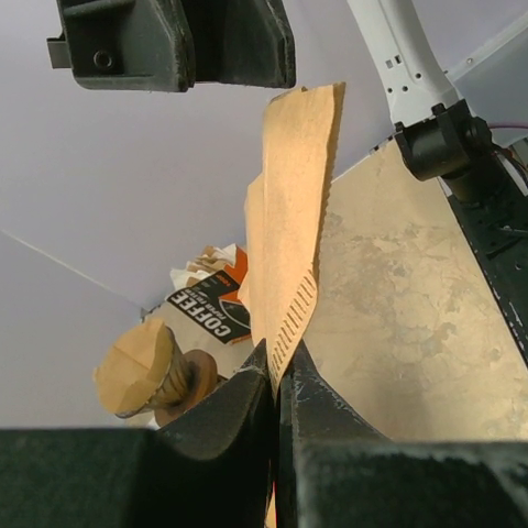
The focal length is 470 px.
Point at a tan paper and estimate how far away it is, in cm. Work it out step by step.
Location: (286, 195)
Edge pixels: (267, 359), (302, 88)
Size in pixels = √((302 − 267)² + (359 − 88)²) = 273 px
Real size ≈ 6.6 cm
Depth = focal length × real size ÷ size in pixels = 470 × 6.6 ÷ 273 = 11.4 cm
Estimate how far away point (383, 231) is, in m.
0.693
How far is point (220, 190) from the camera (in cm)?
90.7
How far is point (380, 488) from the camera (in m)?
0.031
